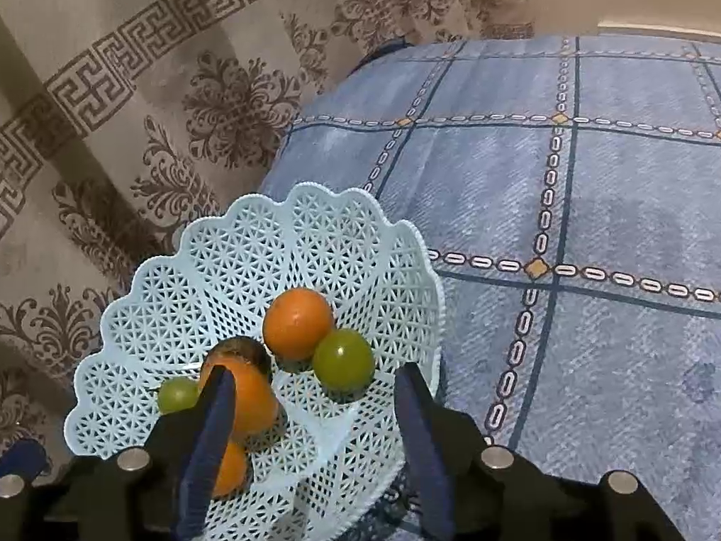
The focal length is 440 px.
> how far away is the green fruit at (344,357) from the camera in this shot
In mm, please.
Approximately 200 mm.
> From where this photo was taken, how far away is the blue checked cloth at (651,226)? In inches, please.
Approximately 7.3 in.
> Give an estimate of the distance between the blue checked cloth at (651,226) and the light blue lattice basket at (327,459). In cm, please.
Approximately 21.1 cm.
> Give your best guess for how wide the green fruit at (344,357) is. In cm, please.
Approximately 2.8 cm.
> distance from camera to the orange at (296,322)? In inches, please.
Approximately 8.6 in.
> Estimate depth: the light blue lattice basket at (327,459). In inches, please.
Approximately 7.7 in.
